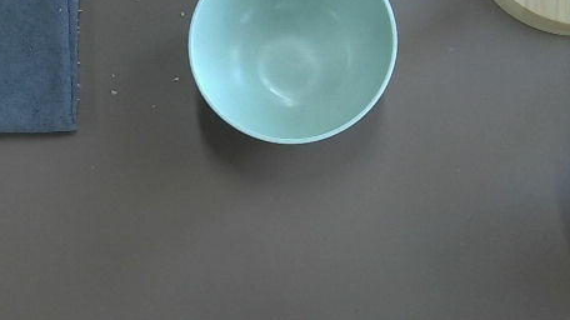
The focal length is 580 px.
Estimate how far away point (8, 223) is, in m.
0.440
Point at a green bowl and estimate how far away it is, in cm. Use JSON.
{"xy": [294, 38], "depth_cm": 42.1}
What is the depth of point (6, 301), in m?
0.433
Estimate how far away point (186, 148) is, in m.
0.431
